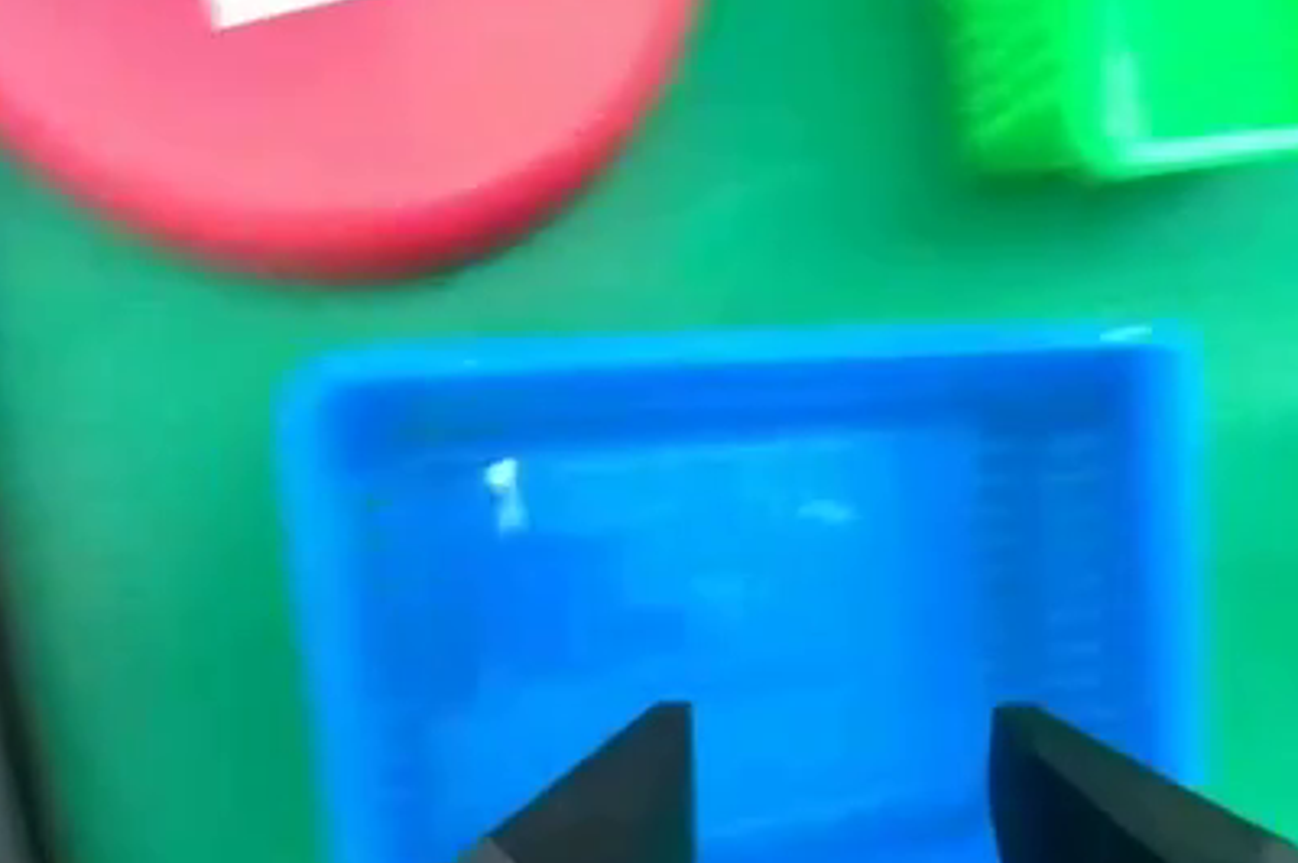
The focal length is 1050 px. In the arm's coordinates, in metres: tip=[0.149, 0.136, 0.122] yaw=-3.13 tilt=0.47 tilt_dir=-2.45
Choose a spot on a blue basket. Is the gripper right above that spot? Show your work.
Blue basket: pixel (738, 634)
Where the gripper would land: (578, 634)
Gap right in the image ~ 0.037 m
Gap up in the image ~ -0.001 m
Image right, in the arm's axes = (cos(yaw), sin(yaw)) = (cos(-3.13), sin(-3.13)) = (-1.000, -0.012)
Image up, in the arm's axes = (-sin(yaw), cos(yaw)) = (0.012, -1.000)
Move = gap right * image right + gap up * image up = 0.037 * (-1.000, -0.012) + (-0.001) * (0.012, -1.000) = (-0.037, 0.001) m
New position = tip + move = (0.149, 0.136) + (-0.037, 0.001) = (0.112, 0.137) m
Length of the move = sqrt((-0.037)**2 + 0.001**2) = 0.037 m
Lined up (within 0.02 m)? 0.037 >= 0.02, so no
